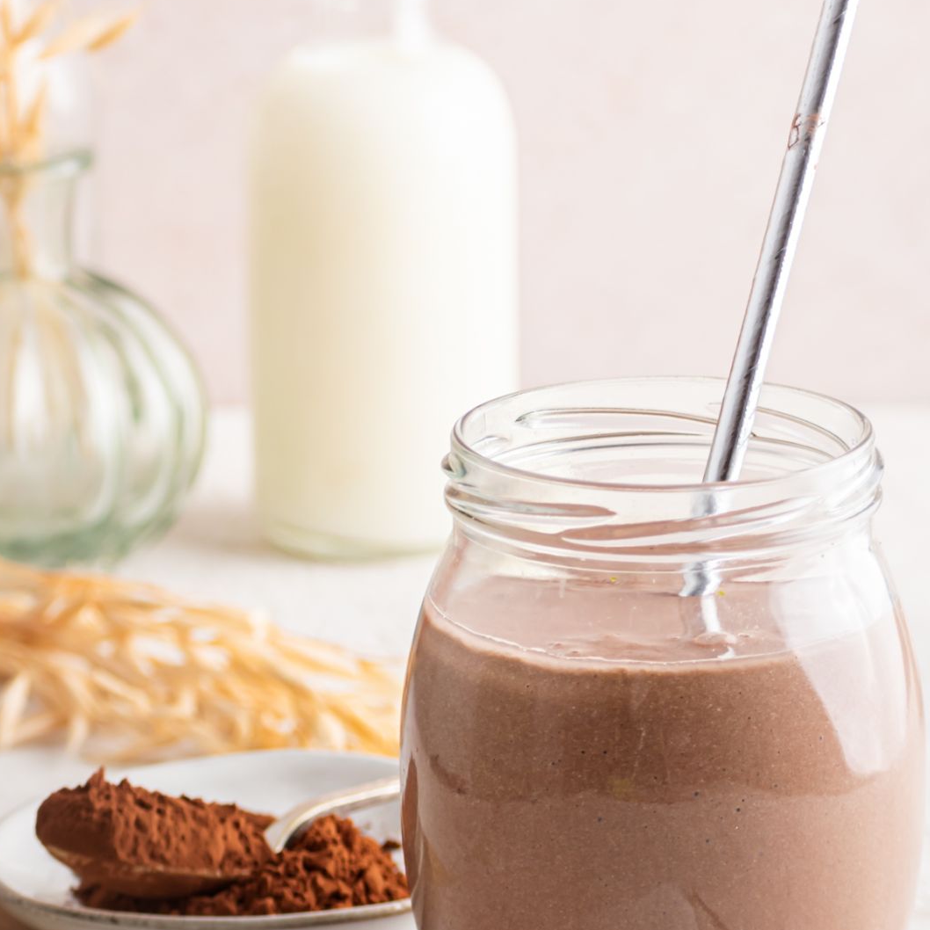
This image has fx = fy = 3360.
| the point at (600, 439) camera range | 0.657 meters. |
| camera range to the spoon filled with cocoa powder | 0.676 meters. |
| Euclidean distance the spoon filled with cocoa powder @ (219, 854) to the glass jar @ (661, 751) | 0.126 meters. |
